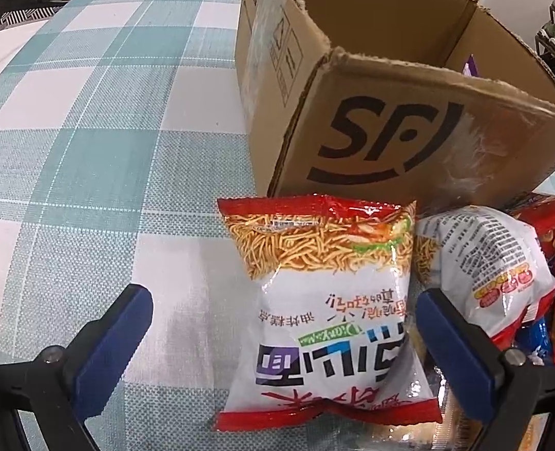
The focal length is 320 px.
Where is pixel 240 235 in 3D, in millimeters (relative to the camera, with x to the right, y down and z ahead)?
(-18, 5, 151)

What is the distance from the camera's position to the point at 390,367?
12.5 cm

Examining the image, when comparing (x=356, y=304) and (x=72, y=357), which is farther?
(x=356, y=304)

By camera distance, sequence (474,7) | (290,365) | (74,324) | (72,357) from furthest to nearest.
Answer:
1. (474,7)
2. (74,324)
3. (290,365)
4. (72,357)

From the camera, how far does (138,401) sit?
141 millimetres

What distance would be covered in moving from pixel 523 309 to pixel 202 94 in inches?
11.55

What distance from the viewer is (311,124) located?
4.56 inches

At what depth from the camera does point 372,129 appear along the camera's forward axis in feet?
0.396

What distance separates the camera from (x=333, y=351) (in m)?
0.127

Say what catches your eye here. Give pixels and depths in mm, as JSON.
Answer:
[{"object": "puffy white packet", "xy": [482, 270], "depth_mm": 142}, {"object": "open cardboard box", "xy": [395, 121], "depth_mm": 117}, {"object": "woven teal-and-white checked tablecloth", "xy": [87, 162], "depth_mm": 206}]

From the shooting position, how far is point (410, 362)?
12.5 cm

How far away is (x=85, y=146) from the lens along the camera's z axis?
212mm

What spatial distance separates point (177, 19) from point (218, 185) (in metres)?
0.271

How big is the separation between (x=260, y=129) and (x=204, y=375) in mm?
143

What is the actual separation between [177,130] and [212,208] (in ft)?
0.255

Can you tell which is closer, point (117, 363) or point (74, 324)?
point (117, 363)

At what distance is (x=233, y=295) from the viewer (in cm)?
18.2

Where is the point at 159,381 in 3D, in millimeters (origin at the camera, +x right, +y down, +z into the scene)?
(-64, 87, 149)
